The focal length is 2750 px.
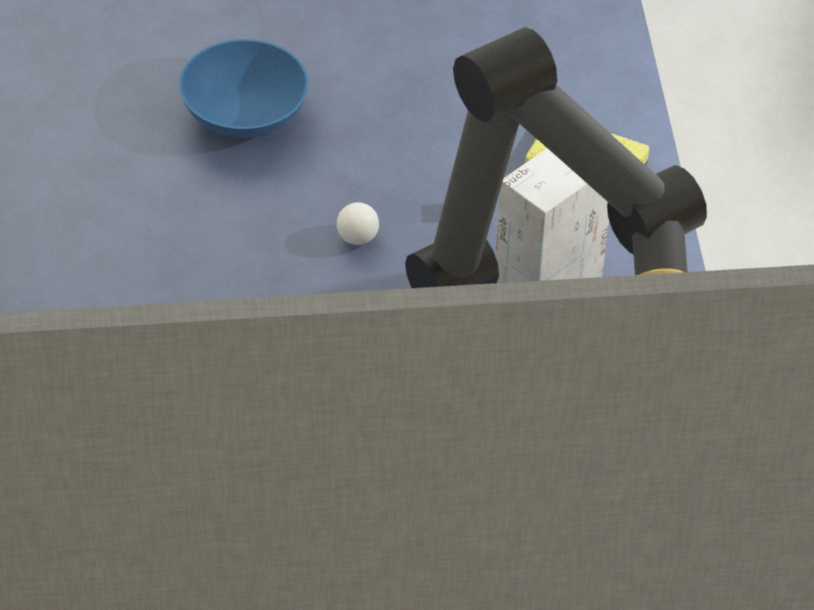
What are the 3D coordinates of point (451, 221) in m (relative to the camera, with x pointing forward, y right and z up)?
(2.507, 0.041, 0.076)

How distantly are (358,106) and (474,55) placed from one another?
61.6 centimetres

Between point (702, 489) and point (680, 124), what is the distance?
160.1cm

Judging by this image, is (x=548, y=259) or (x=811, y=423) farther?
(x=548, y=259)

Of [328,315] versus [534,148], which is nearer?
[328,315]

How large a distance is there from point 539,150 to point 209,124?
343 millimetres

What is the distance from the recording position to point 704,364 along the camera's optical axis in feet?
7.032

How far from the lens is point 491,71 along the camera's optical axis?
7.585ft

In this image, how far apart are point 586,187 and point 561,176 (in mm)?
26

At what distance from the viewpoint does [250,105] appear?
2.918 metres

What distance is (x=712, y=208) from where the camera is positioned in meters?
3.702

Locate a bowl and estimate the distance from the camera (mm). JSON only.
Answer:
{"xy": [243, 87], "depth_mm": 2935}

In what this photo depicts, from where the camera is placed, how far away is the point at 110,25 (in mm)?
3001

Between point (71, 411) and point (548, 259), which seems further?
point (548, 259)

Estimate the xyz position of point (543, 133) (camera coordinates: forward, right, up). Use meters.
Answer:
(2.368, 0.117, 0.148)

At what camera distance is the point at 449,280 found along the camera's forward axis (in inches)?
101.23

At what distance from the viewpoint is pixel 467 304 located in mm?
2062

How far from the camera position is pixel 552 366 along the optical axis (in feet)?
6.975

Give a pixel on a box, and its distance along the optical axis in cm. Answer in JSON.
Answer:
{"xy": [549, 224], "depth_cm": 262.0}
